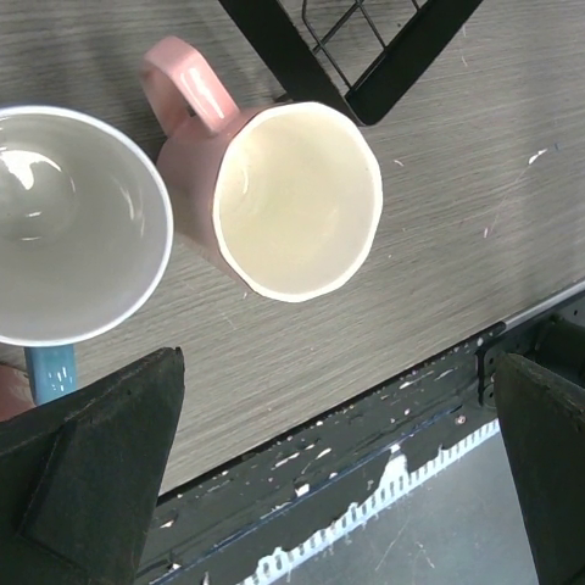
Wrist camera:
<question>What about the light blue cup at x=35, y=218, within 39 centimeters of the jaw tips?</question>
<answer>yes</answer>
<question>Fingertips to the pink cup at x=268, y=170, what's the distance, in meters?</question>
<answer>approx. 0.173 meters</answer>
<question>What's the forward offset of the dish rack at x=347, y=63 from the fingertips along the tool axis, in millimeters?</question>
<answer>approx. 232 millimeters</answer>
